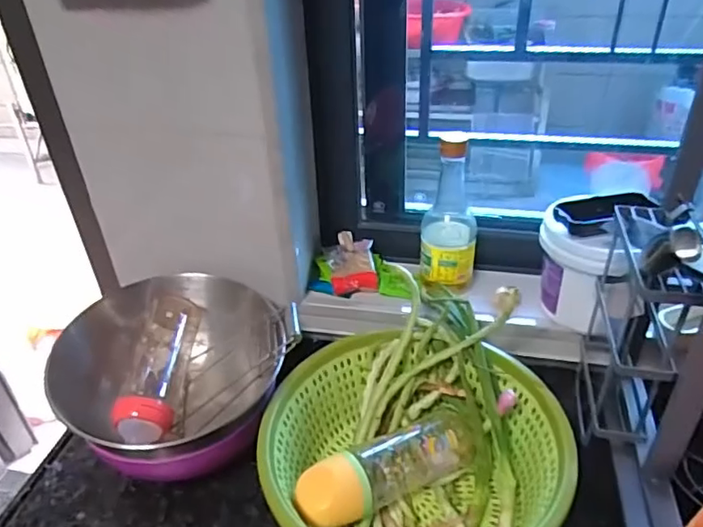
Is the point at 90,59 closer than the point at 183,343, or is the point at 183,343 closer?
the point at 90,59

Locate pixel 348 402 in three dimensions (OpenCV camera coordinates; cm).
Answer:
(-0.4, 16.6, 67.4)

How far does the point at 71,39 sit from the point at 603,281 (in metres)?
0.60

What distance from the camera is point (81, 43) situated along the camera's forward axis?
0.59 metres

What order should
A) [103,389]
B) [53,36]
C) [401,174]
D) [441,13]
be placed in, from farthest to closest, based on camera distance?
[441,13]
[401,174]
[103,389]
[53,36]

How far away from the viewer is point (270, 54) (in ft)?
1.82

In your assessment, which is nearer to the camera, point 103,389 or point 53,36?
point 53,36

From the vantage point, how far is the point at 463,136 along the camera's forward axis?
2.094 feet

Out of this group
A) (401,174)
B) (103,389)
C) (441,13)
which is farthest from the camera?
(441,13)

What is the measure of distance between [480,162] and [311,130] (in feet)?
7.58

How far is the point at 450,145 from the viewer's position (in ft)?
2.09

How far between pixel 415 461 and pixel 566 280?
0.865 feet

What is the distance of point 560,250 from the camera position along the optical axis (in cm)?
63.0

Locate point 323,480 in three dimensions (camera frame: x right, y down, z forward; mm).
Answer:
(-26, 201, 525)

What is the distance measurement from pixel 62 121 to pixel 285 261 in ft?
0.97

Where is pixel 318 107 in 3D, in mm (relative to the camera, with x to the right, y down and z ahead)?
(-40, -188, 680)

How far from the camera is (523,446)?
0.60 metres

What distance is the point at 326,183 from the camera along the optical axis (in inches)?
29.20

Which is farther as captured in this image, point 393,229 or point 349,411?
point 393,229

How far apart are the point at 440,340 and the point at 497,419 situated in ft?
0.35

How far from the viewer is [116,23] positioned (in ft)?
1.92

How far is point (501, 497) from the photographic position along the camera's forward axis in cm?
56.5

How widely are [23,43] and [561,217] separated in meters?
0.60
